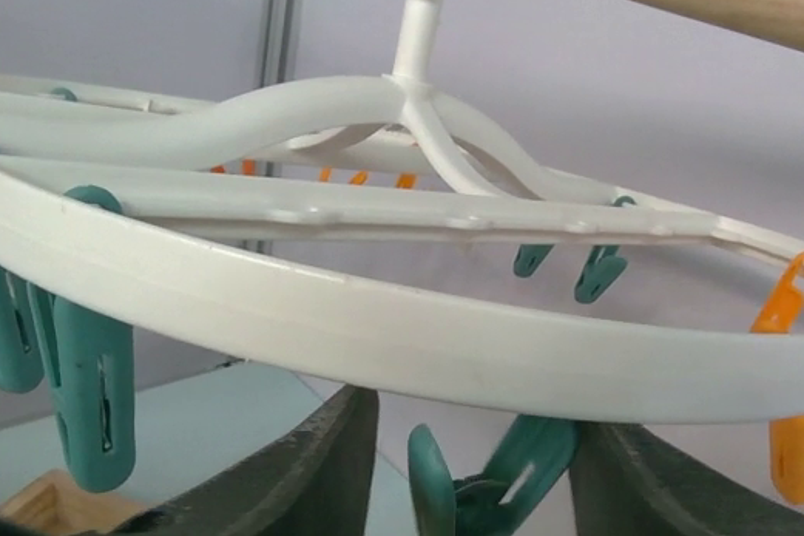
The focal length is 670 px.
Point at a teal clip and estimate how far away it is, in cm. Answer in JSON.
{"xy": [87, 340], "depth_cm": 15.3}
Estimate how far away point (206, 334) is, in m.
0.110
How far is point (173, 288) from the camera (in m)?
0.110
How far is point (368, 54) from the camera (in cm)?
68.5
